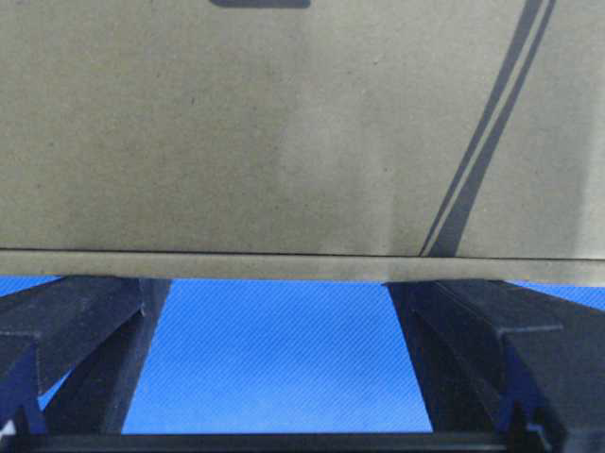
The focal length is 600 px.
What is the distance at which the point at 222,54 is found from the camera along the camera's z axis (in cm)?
12.4

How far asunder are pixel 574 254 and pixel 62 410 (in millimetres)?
112

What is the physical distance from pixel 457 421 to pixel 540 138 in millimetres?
62

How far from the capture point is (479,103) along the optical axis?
0.127m

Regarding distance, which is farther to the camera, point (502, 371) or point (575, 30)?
point (575, 30)

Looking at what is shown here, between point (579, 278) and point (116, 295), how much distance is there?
99mm

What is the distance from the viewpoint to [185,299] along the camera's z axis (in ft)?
0.664

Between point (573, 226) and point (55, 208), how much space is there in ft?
0.371

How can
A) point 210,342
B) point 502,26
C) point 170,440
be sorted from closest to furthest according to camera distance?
1. point 170,440
2. point 502,26
3. point 210,342

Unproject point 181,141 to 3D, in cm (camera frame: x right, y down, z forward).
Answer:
(-2.3, -1.7, 12.7)

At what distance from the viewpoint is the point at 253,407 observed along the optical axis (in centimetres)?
20.8

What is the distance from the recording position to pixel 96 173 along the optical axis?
0.128 m

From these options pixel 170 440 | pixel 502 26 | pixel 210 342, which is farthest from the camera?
pixel 210 342

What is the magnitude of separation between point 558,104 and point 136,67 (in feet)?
0.292

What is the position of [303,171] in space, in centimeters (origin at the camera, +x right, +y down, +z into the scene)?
(0.3, -1.1, 12.9)

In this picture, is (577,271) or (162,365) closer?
(577,271)

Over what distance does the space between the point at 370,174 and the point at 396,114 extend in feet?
0.045

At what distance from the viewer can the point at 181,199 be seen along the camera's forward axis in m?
0.129

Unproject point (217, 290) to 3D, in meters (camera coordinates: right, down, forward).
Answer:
(-0.025, 0.023, 0.201)

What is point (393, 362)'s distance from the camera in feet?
0.669

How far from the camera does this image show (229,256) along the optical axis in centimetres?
13.1

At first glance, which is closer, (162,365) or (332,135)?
(332,135)

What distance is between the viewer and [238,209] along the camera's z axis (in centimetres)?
13.0
